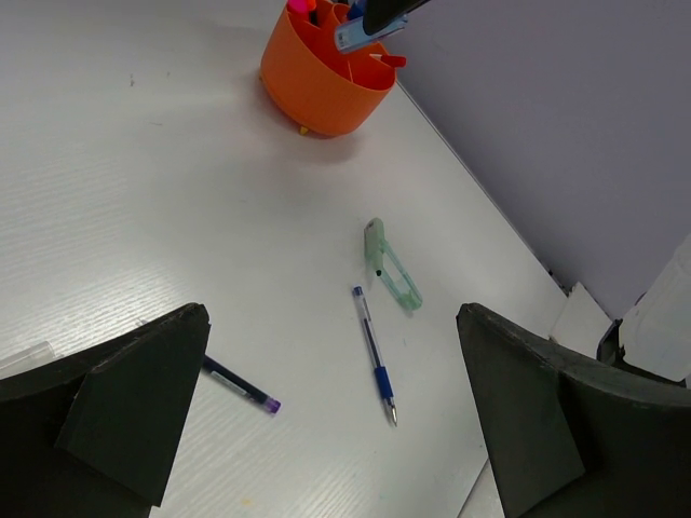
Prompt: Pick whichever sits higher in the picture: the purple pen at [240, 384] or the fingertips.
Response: the fingertips

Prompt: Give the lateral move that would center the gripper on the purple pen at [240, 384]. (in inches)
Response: left by 3 in

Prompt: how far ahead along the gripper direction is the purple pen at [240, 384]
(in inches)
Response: approx. 2 in

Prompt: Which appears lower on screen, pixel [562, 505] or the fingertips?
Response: pixel [562, 505]

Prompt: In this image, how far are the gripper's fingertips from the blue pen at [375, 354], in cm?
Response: approx. 26 cm

